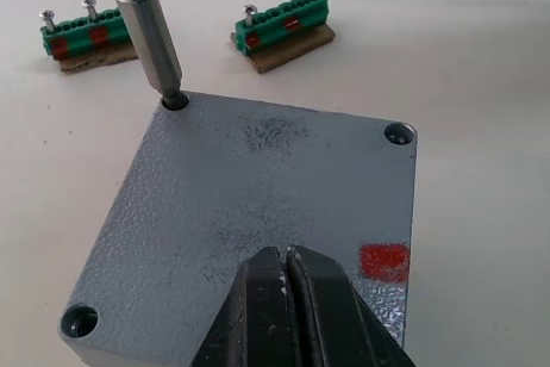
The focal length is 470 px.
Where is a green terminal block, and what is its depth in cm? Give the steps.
Pixel: (300, 14)
Edge pixels: (235, 42), (327, 1)
Span in pixels = sqrt((327 - 235)^2 + (42 - 1)^2) = 101 px
Physical span ≈ 4.6 cm
Distance = focal length * physical span / span in pixels = 470 * 4.6 / 101 = 21.4 cm
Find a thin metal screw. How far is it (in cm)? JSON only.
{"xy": [88, 5], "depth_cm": 20.6}
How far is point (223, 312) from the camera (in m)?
0.079
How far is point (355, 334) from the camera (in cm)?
6.6
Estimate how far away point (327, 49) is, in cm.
21.5
